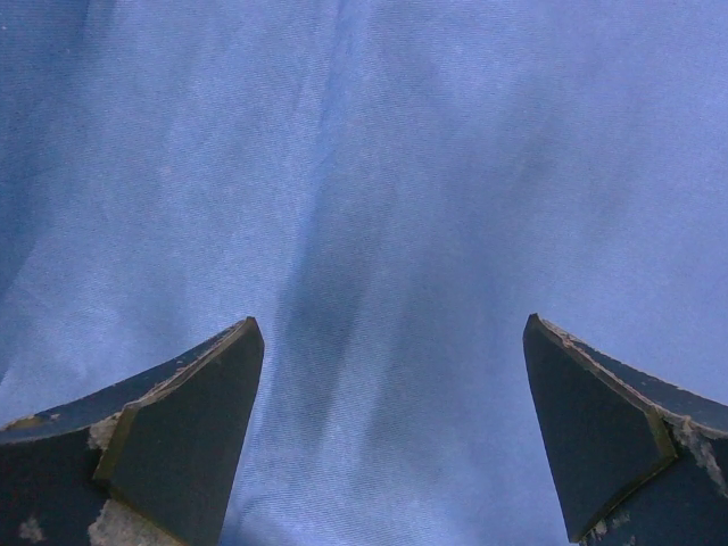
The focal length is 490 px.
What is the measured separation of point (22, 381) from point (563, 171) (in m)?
0.21

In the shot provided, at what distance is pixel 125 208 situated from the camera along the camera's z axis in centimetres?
17.4

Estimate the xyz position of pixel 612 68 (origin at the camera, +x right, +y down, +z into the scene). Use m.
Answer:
(0.100, -0.082, 0.190)

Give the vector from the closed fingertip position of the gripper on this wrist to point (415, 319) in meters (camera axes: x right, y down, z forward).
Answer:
(0.012, 0.001, 0.041)

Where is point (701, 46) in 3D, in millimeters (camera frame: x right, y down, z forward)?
(140, -94, 193)

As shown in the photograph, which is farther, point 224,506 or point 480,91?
point 480,91

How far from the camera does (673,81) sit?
0.19 meters

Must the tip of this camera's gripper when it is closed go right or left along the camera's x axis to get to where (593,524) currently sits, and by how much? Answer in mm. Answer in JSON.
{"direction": "right", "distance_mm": 38}

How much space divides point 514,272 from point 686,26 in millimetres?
124

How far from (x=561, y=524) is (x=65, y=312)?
213 mm

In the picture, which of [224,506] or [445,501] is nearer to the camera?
[224,506]

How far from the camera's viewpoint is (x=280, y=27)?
0.572ft

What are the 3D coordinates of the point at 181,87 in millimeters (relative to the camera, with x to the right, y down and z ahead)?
(-62, -64, 173)

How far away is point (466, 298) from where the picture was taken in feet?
0.63

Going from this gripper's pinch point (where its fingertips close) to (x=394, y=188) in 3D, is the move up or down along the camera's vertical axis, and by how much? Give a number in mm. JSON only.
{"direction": "up", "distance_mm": 49}

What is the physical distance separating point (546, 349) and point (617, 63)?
0.13 meters

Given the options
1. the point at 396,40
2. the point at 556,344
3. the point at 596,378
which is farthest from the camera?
the point at 396,40

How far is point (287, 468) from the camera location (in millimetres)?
189

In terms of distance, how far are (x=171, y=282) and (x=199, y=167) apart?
42 mm

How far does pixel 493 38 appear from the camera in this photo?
7.21 inches

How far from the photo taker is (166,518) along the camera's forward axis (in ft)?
0.30

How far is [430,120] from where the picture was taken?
18.3cm

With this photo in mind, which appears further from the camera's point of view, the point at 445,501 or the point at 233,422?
the point at 445,501

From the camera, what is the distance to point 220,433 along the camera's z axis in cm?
11.6

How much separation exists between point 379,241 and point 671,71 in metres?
0.14

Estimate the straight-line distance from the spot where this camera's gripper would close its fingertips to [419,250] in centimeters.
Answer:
4.8

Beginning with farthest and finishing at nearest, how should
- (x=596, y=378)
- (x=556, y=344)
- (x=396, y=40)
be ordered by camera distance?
(x=396, y=40) > (x=556, y=344) > (x=596, y=378)
